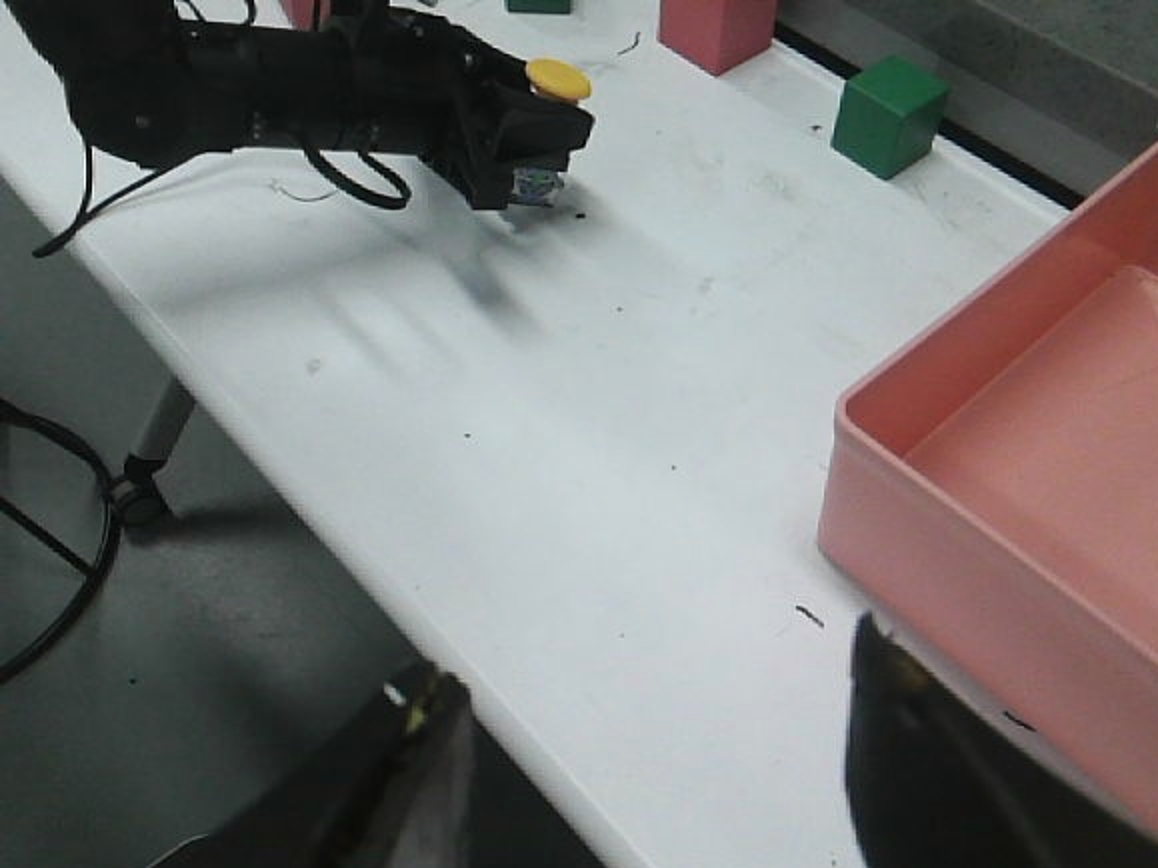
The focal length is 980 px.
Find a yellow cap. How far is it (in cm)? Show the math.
Location: (553, 79)
Endpoints: (527, 73), (591, 89)
Apparent size = √((591 − 527)² + (89 − 73)²) = 66 px
True size ≈ 3.8 cm
Depth = focal length × true size / apparent size = 980 × 3.8 / 66 = 56.4 cm
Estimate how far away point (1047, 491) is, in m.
0.500
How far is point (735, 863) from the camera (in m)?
0.395
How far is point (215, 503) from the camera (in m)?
1.327
